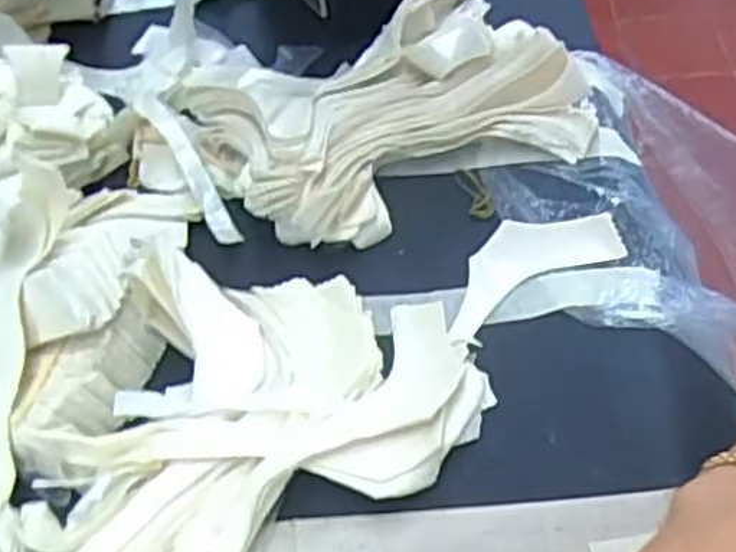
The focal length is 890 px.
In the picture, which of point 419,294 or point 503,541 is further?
point 419,294

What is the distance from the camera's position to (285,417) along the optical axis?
367mm

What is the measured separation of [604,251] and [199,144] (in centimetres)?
22.2

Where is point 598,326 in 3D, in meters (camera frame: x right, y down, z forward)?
(0.108, 0.023, 0.407)

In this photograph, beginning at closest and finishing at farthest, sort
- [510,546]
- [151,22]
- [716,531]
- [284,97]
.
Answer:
[716,531], [510,546], [284,97], [151,22]

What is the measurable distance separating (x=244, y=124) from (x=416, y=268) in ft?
0.39

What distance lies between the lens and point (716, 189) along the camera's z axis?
0.56m

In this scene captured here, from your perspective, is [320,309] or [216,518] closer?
[216,518]

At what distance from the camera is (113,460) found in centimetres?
36.3

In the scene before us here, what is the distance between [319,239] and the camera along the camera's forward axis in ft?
1.46

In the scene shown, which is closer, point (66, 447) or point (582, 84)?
point (66, 447)

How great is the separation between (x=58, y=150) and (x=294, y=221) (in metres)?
0.13

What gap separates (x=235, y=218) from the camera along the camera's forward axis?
469mm

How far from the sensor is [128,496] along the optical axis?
1.154ft

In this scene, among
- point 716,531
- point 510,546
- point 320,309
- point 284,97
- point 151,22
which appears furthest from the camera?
point 151,22

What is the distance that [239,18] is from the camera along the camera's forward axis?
1.974ft

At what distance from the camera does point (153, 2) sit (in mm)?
622

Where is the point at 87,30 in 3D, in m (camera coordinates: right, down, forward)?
(-0.178, -0.156, 0.613)

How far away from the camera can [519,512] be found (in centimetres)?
35.3

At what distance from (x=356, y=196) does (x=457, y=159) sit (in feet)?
0.24

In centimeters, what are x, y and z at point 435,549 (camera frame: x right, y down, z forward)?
(2.7, 10.9, 34.8)

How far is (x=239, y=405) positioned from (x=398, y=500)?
76 mm

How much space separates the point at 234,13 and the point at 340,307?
27.2 centimetres
